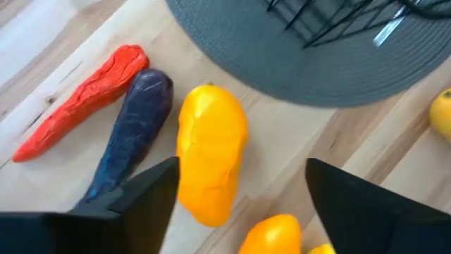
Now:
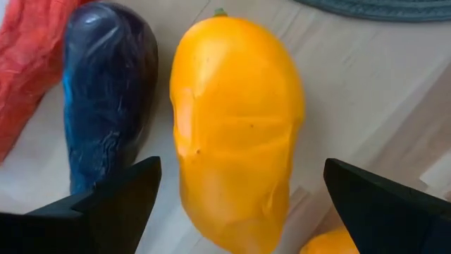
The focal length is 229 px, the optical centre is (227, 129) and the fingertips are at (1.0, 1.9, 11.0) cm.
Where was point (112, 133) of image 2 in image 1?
[141, 135]
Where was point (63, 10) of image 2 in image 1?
[133, 69]
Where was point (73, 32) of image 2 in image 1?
[139, 79]
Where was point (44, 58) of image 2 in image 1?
[110, 90]
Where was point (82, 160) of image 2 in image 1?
[118, 148]
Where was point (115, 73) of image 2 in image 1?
[154, 102]
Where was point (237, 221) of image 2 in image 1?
[208, 189]
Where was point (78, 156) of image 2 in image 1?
[116, 145]
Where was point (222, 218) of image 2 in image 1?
[198, 184]
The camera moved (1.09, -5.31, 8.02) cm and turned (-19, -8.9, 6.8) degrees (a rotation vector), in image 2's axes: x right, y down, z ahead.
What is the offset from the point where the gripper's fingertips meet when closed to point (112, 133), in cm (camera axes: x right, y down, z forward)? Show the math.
Match in image 1: (141, 135)
Lens distortion: small
Without the rotation = (141, 135) rotated by (19, 8.9, -6.8) degrees = (174, 67)
Disparity in y = 67 - 133 = -66 px
Pixels from centre = 67 - 129 = -62 px
Depth = (focal length * move down - pixels from centre * move ahead) / disparity = (229 * (-5.31) - (-62) * 8.02) / (-66) = (-1215.99 - (-497.24)) / (-66) = -718.75 / (-66) = 10.9 cm
Right of the camera = (x - centre x) * depth / focal length = (112 - 227) * 10.9 / 229 = -5.5 cm
Down from the camera = (y - centre y) * depth / focal length = (133 - 129) * 10.9 / 229 = 0.2 cm
From the fingertips = (right, down, depth) - fingertips = (-5.5, 0.2, 10.9) - (1.0, 1.9, 11.0) = (-6.5, -1.7, -0.1) cm
Would closing now pinch that exact spot? no
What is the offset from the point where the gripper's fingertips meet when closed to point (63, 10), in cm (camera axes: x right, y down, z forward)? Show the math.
Match in image 1: (133, 69)
Lens distortion: small
Without the rotation = (133, 69) rotated by (19, 8.9, -6.8) degrees = (151, -6)
Disparity in x = 151 - 63 = 88 px
Pixels from centre = 151 - 227 = -76 px
Depth = (focal length * move right - pixels from centre * move ahead) / disparity = (229 * 1.09 - (-76) * 8.02) / 88 = (249.61 - (-609.52)) / 88 = 859.13 / 88 = 9.8 cm
Right of the camera = (x - centre x) * depth / focal length = (63 - 227) * 9.8 / 229 = -7.0 cm
Down from the camera = (y - centre y) * depth / focal length = (10 - 129) * 9.8 / 229 = -5.1 cm
From the fingertips = (right, down, depth) - fingertips = (-7.0, -5.1, 9.8) - (1.0, 1.9, 11.0) = (-8.0, -7.0, -1.2) cm
Would closing now pinch that exact spot? no
